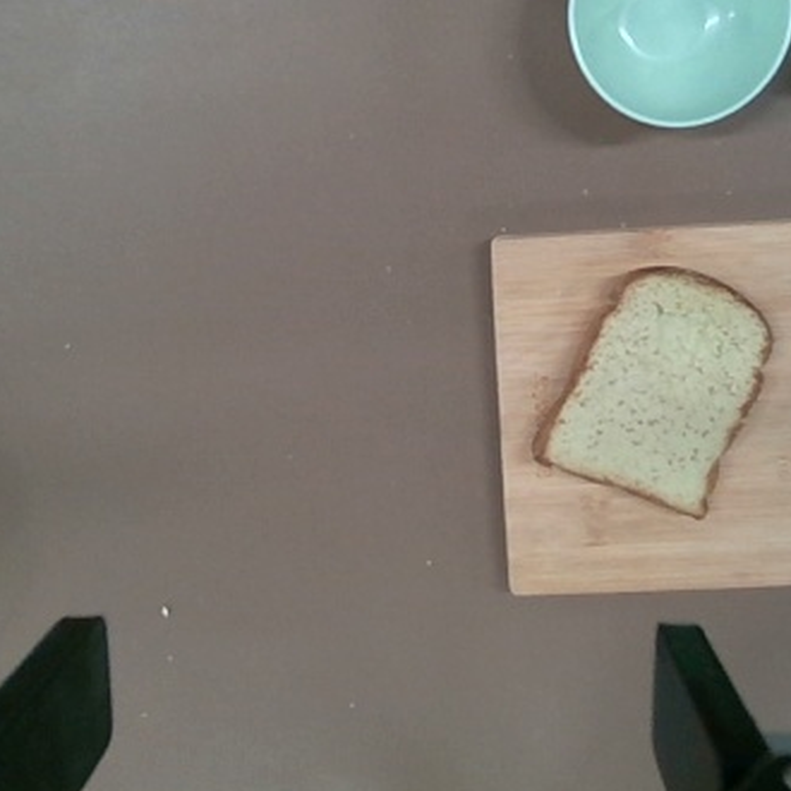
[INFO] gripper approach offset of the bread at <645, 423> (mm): 409
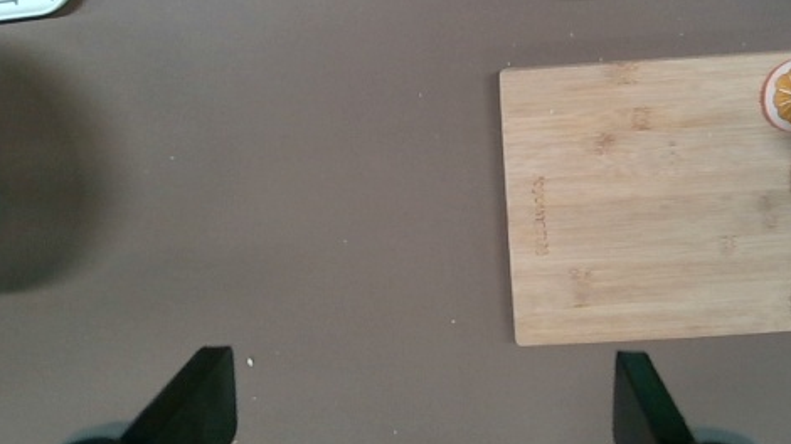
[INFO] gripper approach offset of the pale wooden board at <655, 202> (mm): 358
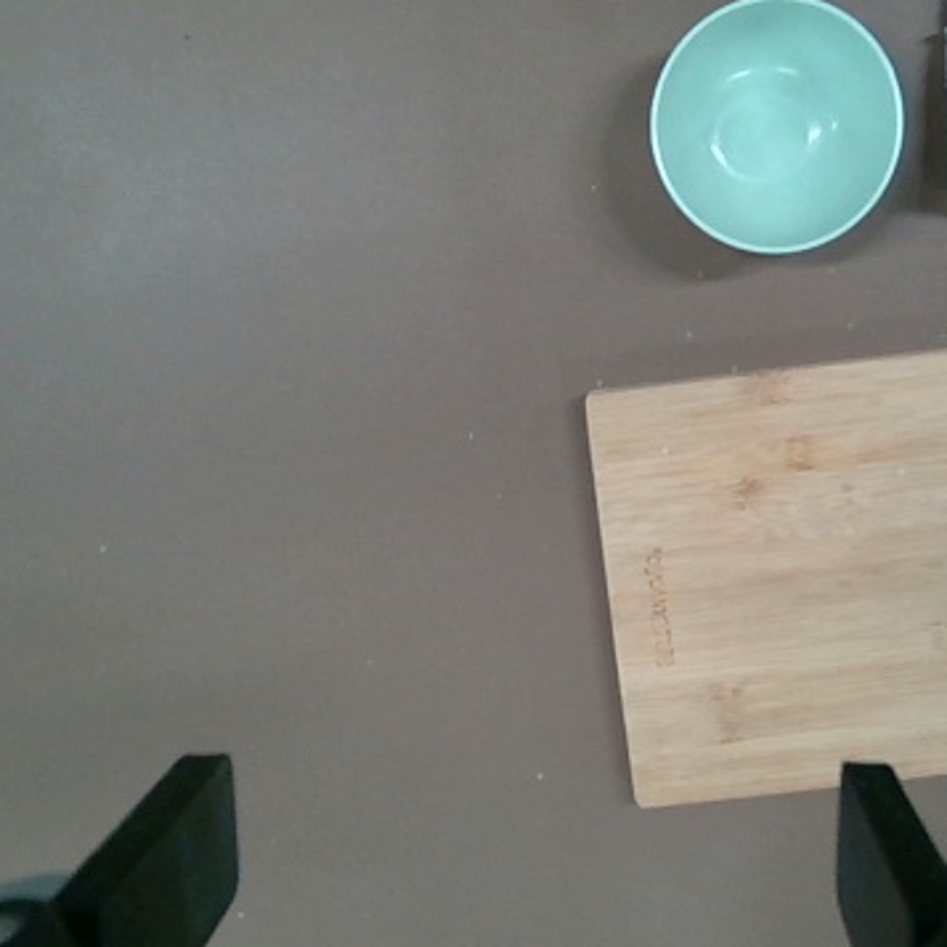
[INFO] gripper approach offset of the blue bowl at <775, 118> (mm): 377
